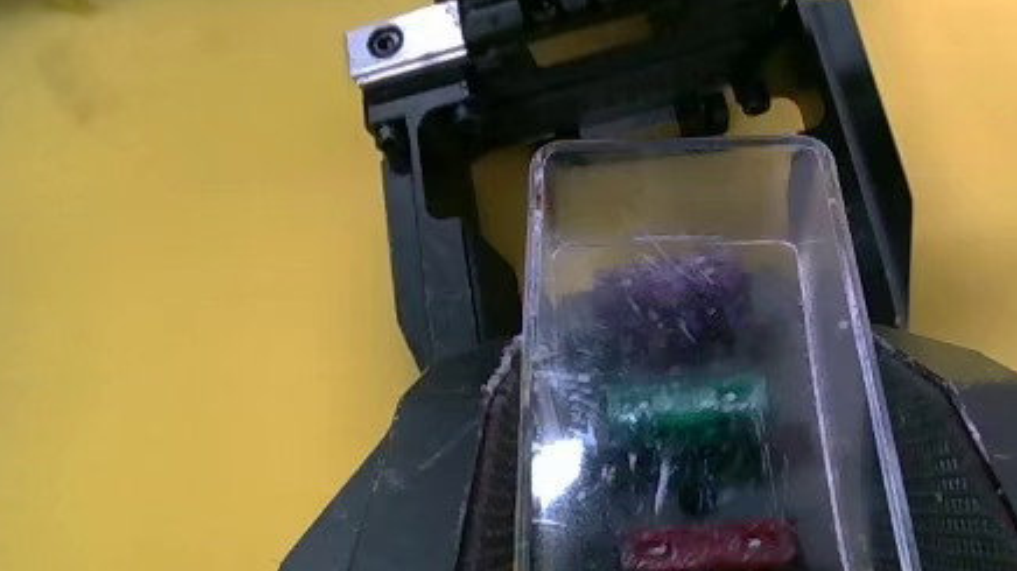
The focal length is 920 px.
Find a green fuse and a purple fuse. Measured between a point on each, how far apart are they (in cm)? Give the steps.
Green fuse: pixel (670, 413), depth ≈ 9.9 cm
Purple fuse: pixel (665, 308), depth ≈ 10.8 cm
Difference in the image plane ≈ 1.1 cm
Depth difference = 10.8 - 9.9 = 0.9 cm
Straight-line distance = √(difference in the image plane² + depth difference²) = √(1.1² + 0.9²) = 1.4 cm
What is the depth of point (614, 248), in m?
0.11
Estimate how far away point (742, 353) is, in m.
0.10
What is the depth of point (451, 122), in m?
0.14
